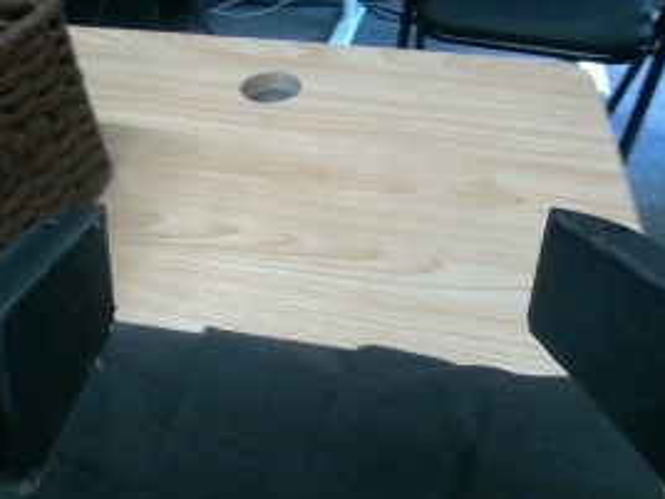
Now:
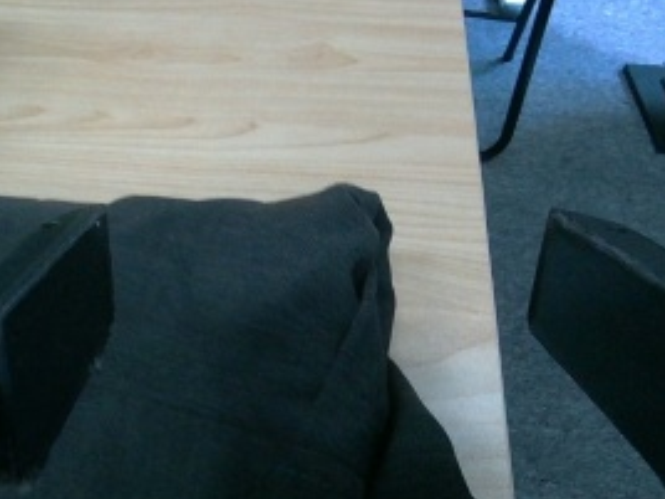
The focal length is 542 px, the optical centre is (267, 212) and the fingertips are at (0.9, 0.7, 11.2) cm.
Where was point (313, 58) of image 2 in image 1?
[482, 195]
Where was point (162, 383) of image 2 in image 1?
out of view
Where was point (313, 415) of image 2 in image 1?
out of view
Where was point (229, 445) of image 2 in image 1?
out of view
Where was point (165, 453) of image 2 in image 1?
out of view
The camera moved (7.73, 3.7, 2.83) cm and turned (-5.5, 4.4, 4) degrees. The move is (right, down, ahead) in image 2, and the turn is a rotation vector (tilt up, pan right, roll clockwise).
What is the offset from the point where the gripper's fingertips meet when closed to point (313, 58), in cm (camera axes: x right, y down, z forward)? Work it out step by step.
Match in image 1: (482, 195)
Lens distortion: small
With the camera's turn undone = (482, 195) rotated by (5.5, -4.4, -4) degrees = (433, 130)
Shift in x = 433 − 313 = 120 px
Pixels from centre = 433 − 267 = 166 px
Depth = (focal length × move right − pixels from centre × move ahead) / shift = (542 × 7.73 − 166 × 2.83) / 120 = (4189.66 − 469.78) / 120 = 3719.88 / 120 = 31.0 cm
Right of the camera = (x − centre x) × depth / focal length = (313 − 267) × 31.0 / 542 = 2.6 cm
Down from the camera = (y − centre y) × depth / focal length = (58 − 212) × 31.0 / 542 = -8.8 cm
Offset = (right, down, depth) − fingertips = (2.6, -8.8, 31.0) − (0.9, 0.7, 11.2) = (1.7, -9.5, 19.8) cm
If I closed now, would that point be between the fingertips? no
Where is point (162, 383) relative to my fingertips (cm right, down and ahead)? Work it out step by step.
Match in image 1: out of view, so can't triangulate
Depth by eye ≈ 13.6 cm
Right of the camera = (x − centre x) × depth / focal length = (162 − 267) × 13.6 / 542 = -2.6 cm
Down from the camera = (y − centre y) × depth / focal length = (383 − 212) × 13.6 / 542 = 4.3 cm
Offset = (right, down, depth) − fingertips = (-2.6, 4.3, 13.6) − (0.9, 0.7, 11.2) = (-3.5, 3.6, 2.4) cm
If I closed now, would that point be between the fingertips? no
